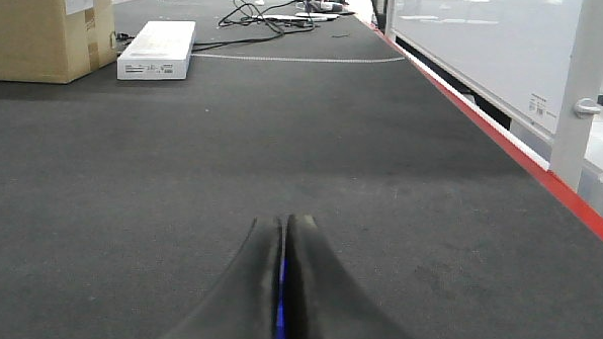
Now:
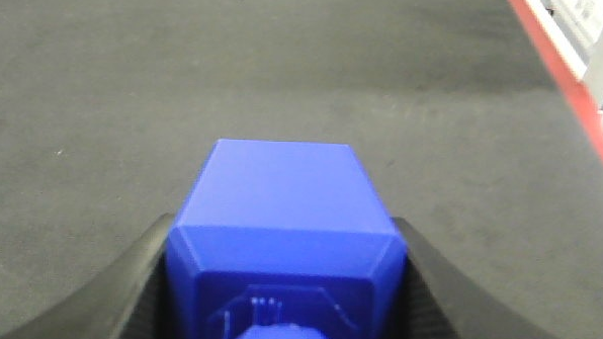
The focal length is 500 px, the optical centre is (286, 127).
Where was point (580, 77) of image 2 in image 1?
[547, 168]
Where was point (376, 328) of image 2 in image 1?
out of view
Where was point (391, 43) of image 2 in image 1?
[355, 141]
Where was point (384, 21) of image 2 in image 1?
[348, 127]
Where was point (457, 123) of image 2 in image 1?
[431, 200]
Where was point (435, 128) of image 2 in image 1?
[408, 202]
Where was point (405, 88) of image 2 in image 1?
[373, 173]
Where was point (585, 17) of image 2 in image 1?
[540, 114]
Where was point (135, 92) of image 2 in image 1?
[84, 175]
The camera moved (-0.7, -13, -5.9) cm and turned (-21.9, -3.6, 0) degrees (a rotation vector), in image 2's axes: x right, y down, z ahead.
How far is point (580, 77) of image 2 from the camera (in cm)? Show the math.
In image 1: (547, 168)
Lens distortion: small
With the camera's turn undone = (547, 168) rotated by (21.9, 3.6, 0) degrees = (601, -30)
Shift in y = -30 - 77 = -107 px
Pixels from centre = -30 - 127 = -157 px
Depth = (focal length · move down - pixels from centre · move ahead) / shift = (500 · (-13) - (-157) · (-5.9)) / (-107) = (-6500 - 926.3) / (-107) = -7426.3 / (-107) = 69.4 cm
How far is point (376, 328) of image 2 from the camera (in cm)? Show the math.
In image 1: out of view, so can't triangulate
Depth ≈ 9.3 cm
